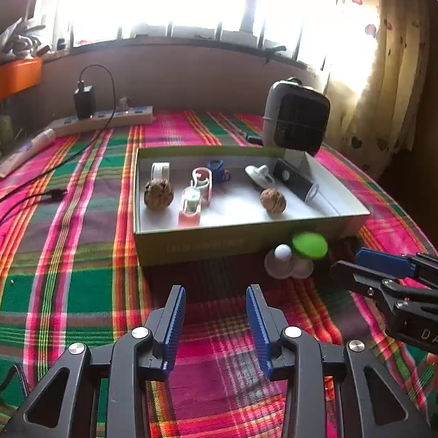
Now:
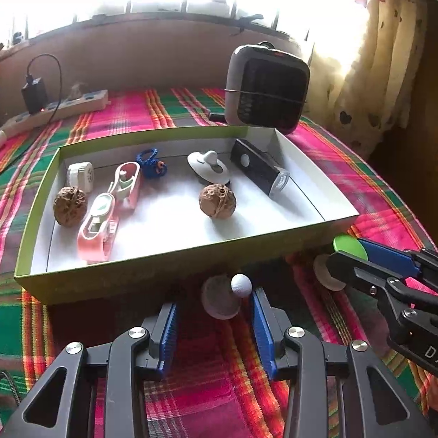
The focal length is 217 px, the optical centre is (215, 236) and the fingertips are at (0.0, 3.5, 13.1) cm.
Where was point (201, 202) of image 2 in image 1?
[263, 200]
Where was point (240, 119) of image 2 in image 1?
[275, 143]
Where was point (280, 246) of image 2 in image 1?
[318, 232]
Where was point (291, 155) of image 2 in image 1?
[319, 172]
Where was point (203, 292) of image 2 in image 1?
[265, 261]
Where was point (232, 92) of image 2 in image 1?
[270, 120]
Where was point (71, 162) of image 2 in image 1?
[150, 161]
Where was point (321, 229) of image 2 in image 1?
[344, 222]
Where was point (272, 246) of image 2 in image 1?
[313, 230]
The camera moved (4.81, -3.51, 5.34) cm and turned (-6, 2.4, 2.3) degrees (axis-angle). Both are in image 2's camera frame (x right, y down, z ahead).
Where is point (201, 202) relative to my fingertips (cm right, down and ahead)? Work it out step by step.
Same point in image 1: (263, 200)
Lens distortion: small
Without the rotation = (263, 200) rotated by (6, -2.4, -2.3) degrees = (253, 175)
Disparity in x = 253 - 201 = 52 px
Pixels from centre = 253 - 215 = 38 px
Depth = (focal length × move right - pixels from centre × move ahead) / disparity = (217 × 4.81 - 38 × 5.34) / 52 = (1043.77 - 202.92) / 52 = 840.85 / 52 = 16.2 cm
Right of the camera = (x - centre x) × depth / focal length = (201 - 215) × 16.2 / 217 = -1.0 cm
Down from the camera = (y - centre y) × depth / focal length = (202 - 236) × 16.2 / 217 = -2.5 cm
From the fingertips = (right, down, depth) - fingertips = (-1.0, -2.5, 16.2) - (0.0, 3.5, 13.1) = (-1.0, -6.0, 3.1) cm
Would the fingertips close on that exact spot? no
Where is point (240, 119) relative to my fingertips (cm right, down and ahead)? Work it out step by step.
Same point in image 1: (275, 143)
Lens distortion: too large to triangulate
Estimated depth ≈ 26.8 cm
Right of the camera ≈ 3.4 cm
Down from the camera ≈ -16.0 cm
From the fingertips = (right, down, depth) - fingertips = (3.4, -16.0, 26.8) - (0.0, 3.5, 13.1) = (3.4, -19.5, 13.7) cm
Would the fingertips close on that exact spot? no
